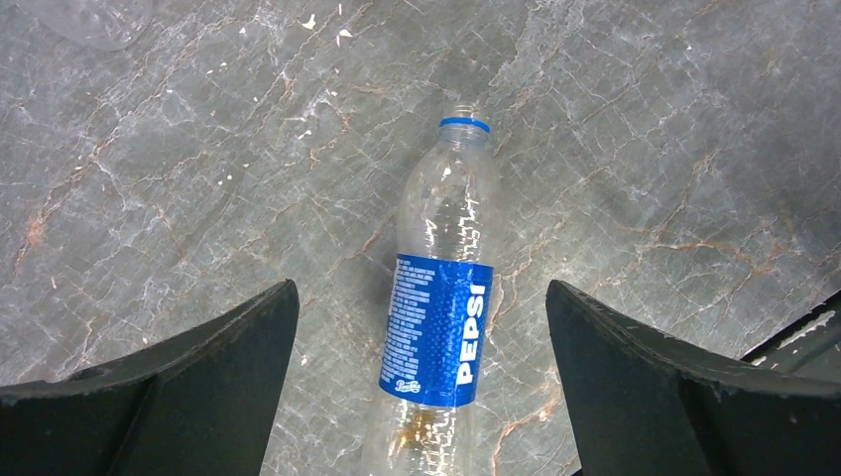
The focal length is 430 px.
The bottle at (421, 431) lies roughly 12 cm from the fingertips.
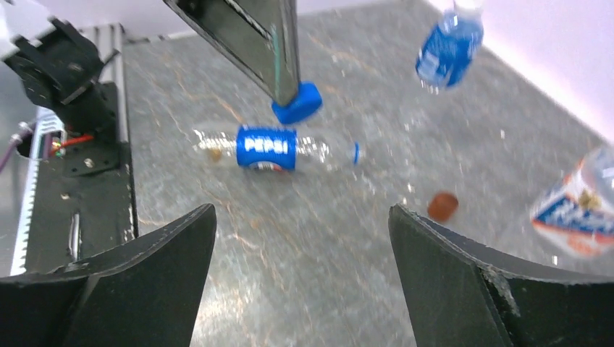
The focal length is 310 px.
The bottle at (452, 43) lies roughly 33 cm from the fingertips.
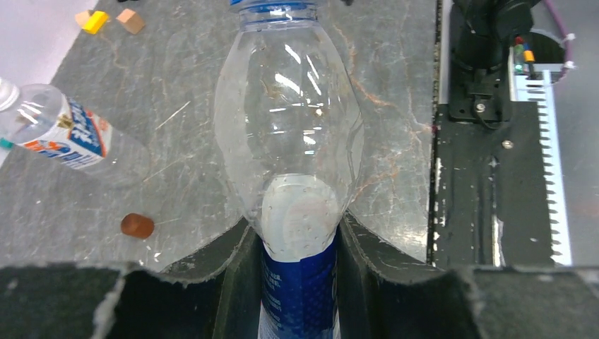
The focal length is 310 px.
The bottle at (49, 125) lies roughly 32 cm from the fingertips.
